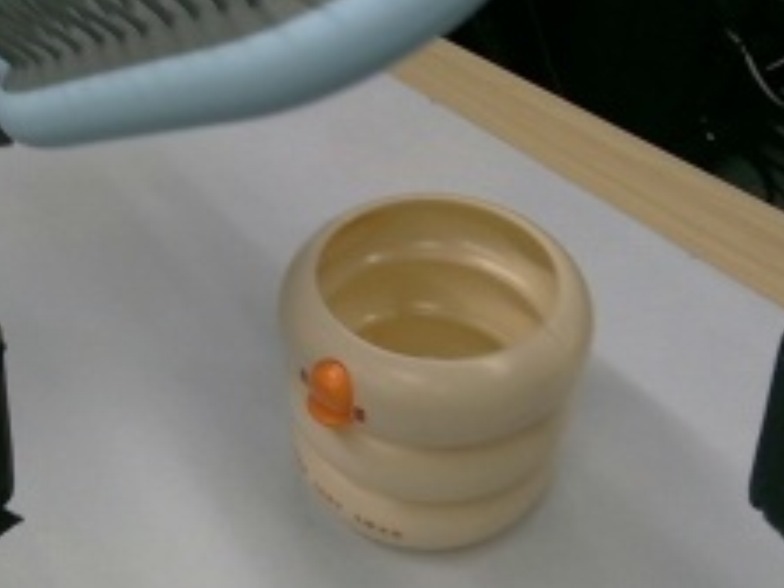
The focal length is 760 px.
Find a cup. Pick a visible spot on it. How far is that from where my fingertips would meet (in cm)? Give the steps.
Where the fingertips would meet: pixel (363, 334), depth ≈ 11.2 cm
Cup: pixel (432, 372), depth ≈ 21.9 cm
Forward = object depth − fingertip depth = 21.9 − 11.2 = 10.7 cm
Right of the fingertips ≈ 2.8 cm
Down from the fingertips ≈ 1.7 cm
Total distance = √(forward² + right² + down²) = √(10.7² + 2.8² + 1.7²) = 11.2 cm
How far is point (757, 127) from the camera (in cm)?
156.5
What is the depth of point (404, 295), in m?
0.291
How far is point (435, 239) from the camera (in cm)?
28.3
